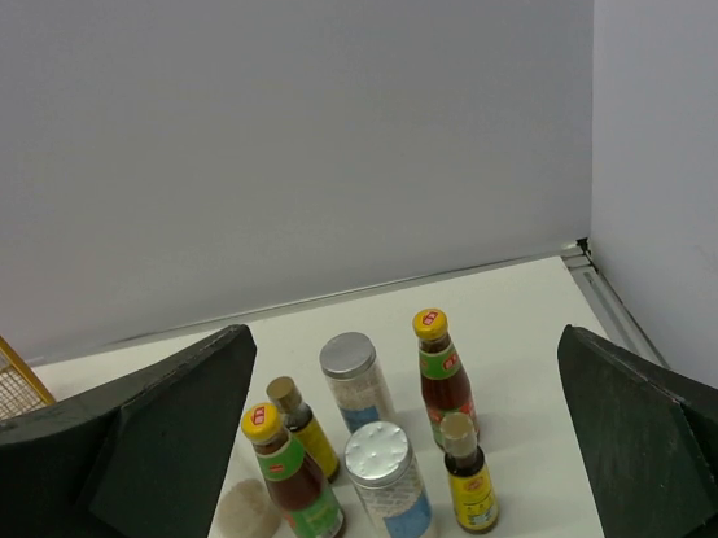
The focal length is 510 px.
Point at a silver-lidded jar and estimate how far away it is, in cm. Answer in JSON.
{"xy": [382, 467], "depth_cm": 41.0}
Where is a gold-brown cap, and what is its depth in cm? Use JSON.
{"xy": [284, 394], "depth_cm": 49.2}
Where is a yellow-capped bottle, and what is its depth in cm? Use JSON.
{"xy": [298, 418], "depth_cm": 51.1}
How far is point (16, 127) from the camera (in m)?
0.66
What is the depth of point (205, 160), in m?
0.71
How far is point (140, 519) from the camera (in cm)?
8.8
